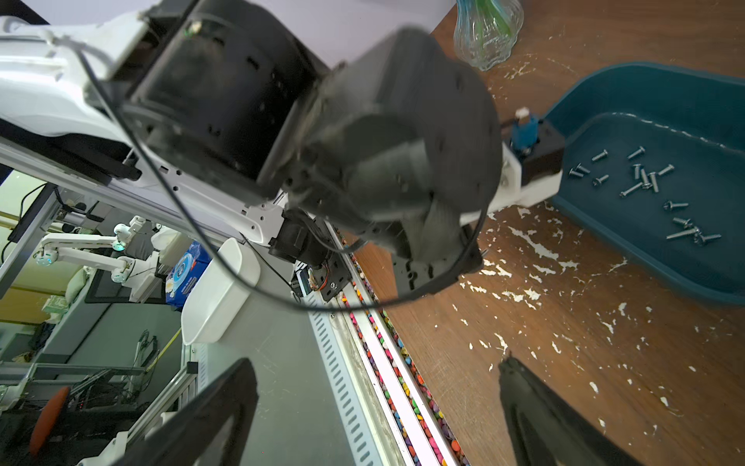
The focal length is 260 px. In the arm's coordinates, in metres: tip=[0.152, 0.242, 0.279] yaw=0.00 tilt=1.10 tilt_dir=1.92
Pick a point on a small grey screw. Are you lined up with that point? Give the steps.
Small grey screw: pixel (671, 237)
Spot straight below the gripper: (513, 387)
Gap right in the picture ≈ 0.176 m
Gap up in the picture ≈ 0.122 m
Picture right, in the arm's axes = (cos(yaw), sin(yaw)) = (cos(0.00), sin(0.00)) = (1.000, 0.000)
Picture up, in the arm's axes = (-sin(yaw), cos(yaw)) = (0.000, 1.000)
Move = gap right × picture right + gap up × picture up = 0.176 × (1.000, 0.000) + 0.122 × (0.000, 1.000) = (0.176, 0.122) m
Target = tip + move = (0.152, 0.242) + (0.176, 0.122) = (0.328, 0.364) m
Length of the move = √(0.176² + 0.122²) = 0.214 m
Lined up (within 0.02 m)? 0.214 ≥ 0.02, so no
